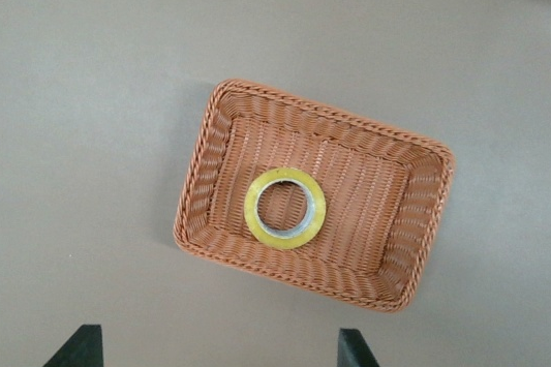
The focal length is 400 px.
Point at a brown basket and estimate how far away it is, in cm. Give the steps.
Location: (384, 176)
Edges: (192, 159), (435, 233)
Size in the image = √((435 - 192)² + (233 - 159)²) = 254 px
Actual size ≈ 34.3 cm
Distance from the camera = focal length × actual size / size in the image = 400 × 34.3 / 254 = 54.0 cm
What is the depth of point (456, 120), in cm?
59.5
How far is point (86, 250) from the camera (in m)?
0.614
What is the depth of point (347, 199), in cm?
60.4
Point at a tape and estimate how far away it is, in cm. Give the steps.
Location: (297, 236)
Edges: (244, 208), (325, 208)
Size in the image = 325 - 244 = 81 px
Actual size ≈ 11.5 cm
Distance from the camera = focal length × actual size / size in the image = 400 × 11.5 / 81 = 56.8 cm
